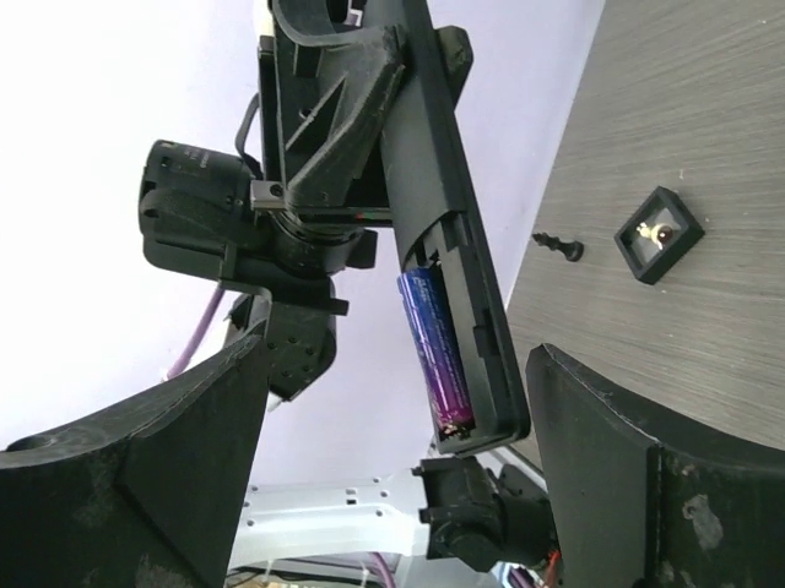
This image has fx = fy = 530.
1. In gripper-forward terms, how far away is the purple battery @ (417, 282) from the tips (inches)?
about 0.5 in
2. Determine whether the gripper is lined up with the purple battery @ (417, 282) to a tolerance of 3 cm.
yep
